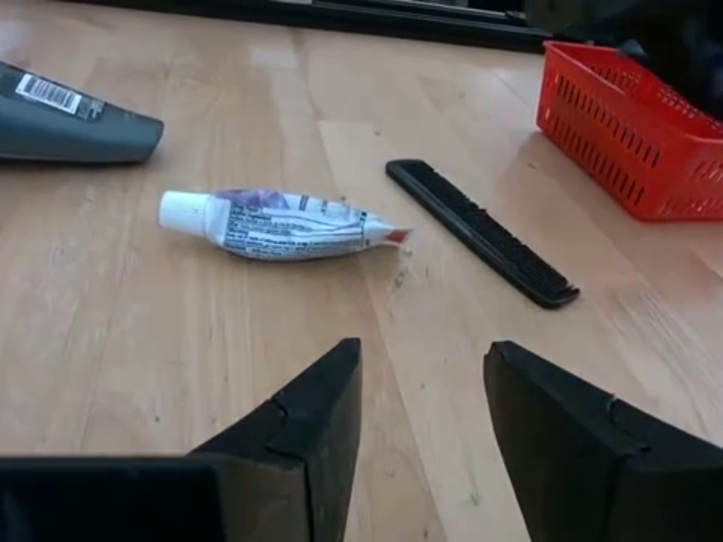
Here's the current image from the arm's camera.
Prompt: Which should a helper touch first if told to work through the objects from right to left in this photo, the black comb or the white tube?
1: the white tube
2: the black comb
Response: 2: the black comb

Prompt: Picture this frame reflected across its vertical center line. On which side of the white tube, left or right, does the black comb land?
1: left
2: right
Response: 1: left

